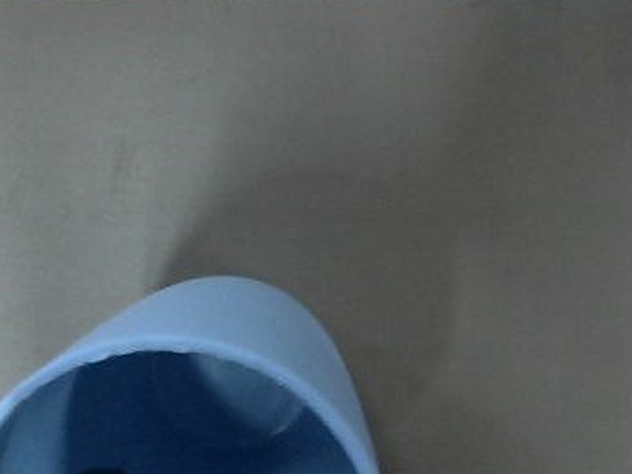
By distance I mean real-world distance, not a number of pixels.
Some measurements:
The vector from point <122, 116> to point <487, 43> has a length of 0.105 m.
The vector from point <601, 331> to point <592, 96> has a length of 0.068 m.
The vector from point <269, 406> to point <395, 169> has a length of 0.078 m.
